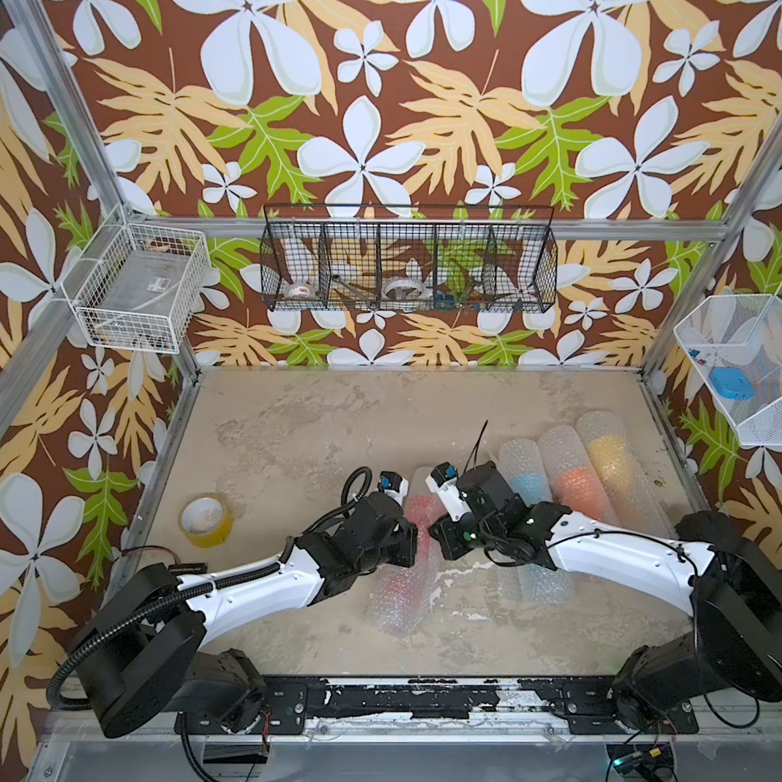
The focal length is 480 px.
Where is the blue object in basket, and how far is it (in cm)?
(735, 384), 83.4 cm
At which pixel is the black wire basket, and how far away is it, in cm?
(345, 257), 101.9 cm
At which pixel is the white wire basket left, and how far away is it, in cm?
(133, 287), 87.0 cm
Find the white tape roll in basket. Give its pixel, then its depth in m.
(396, 289), 0.987 m
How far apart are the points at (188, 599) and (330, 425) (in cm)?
68.2
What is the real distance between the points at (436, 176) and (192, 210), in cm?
47.9
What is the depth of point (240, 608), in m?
0.495
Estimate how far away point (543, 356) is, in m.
1.240
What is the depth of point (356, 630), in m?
0.829
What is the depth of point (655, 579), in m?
0.497
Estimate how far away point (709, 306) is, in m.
1.035
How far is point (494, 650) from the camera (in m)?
0.817
